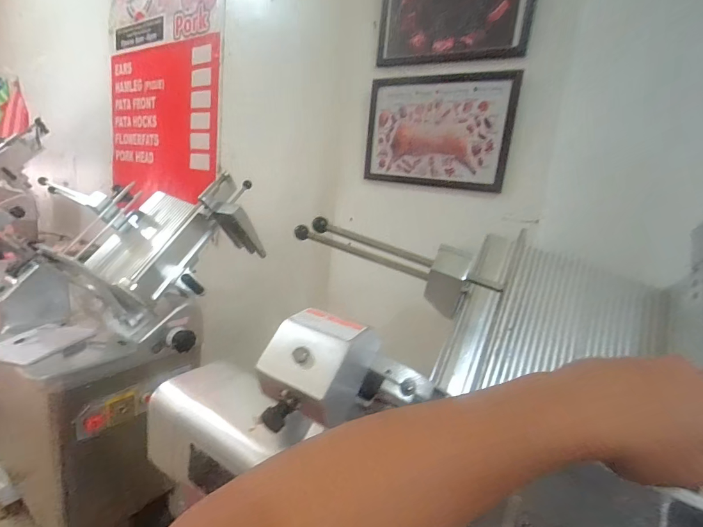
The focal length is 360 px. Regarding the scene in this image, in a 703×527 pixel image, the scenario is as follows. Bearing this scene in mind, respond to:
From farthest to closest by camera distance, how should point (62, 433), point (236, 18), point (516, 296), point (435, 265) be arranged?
point (236, 18) > point (62, 433) > point (516, 296) > point (435, 265)

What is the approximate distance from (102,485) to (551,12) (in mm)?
1593

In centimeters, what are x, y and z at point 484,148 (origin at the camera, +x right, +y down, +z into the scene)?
(29.3, -25.4, 78.1)

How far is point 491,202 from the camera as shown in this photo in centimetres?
79.6

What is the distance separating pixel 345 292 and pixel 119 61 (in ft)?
5.796

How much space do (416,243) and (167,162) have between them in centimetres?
133.7

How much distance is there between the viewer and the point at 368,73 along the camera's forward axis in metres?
0.934

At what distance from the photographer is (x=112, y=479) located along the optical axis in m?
0.949

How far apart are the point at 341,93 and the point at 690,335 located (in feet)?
3.025

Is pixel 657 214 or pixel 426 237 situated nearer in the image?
pixel 657 214

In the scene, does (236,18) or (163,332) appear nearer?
(163,332)

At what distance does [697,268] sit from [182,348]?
3.791 ft

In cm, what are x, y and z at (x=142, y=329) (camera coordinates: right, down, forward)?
(-60.4, 19.0, 102.9)

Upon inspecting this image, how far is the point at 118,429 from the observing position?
948 millimetres

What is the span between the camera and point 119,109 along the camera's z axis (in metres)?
1.831

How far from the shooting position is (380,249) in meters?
0.560

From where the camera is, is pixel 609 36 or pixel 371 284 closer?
pixel 609 36

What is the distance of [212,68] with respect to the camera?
142.5 centimetres

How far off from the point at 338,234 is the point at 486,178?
411 millimetres

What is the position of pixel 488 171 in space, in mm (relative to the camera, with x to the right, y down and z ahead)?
(303, -203, 786)

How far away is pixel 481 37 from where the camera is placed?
785 millimetres

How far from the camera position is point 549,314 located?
22.28 inches

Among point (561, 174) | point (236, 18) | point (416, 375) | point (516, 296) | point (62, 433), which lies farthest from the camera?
point (236, 18)
